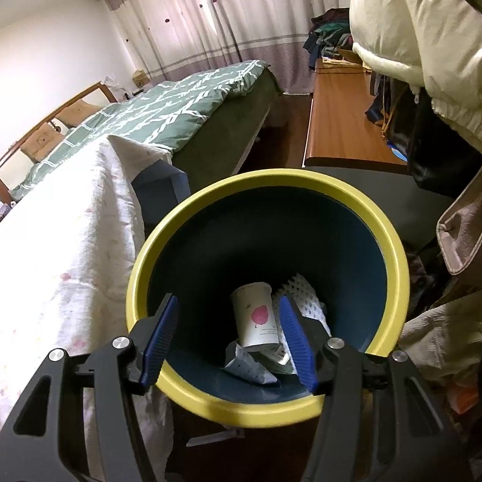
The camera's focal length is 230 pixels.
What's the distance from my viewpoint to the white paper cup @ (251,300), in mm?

Looks like 310 mm.

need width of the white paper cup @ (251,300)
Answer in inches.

Something like 2.1 in.

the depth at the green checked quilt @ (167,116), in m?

Estimated at 0.903 m.

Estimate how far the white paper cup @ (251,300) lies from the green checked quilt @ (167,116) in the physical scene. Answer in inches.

They're about 37.0 in apart.

